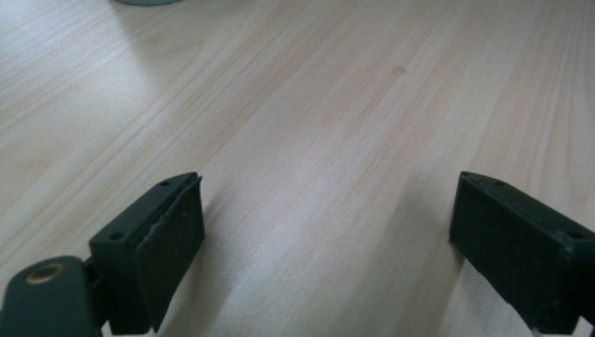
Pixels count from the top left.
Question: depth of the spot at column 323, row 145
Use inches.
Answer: 4.7

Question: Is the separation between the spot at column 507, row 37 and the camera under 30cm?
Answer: Yes.

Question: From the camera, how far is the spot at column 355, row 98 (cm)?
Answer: 13.1

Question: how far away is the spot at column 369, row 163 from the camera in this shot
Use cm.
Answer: 11.6

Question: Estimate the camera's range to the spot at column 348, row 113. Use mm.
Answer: 127

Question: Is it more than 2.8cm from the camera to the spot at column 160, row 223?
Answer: Yes.

